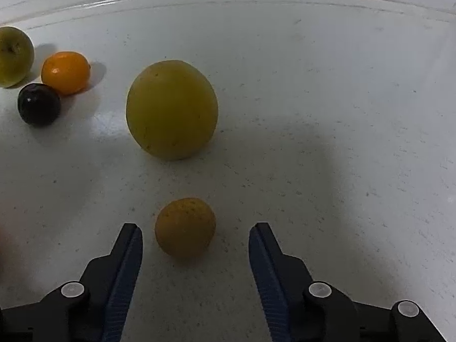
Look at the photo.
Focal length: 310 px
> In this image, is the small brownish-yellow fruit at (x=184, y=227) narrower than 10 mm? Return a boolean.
false
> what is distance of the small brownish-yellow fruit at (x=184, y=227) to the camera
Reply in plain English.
Approximately 124 mm.
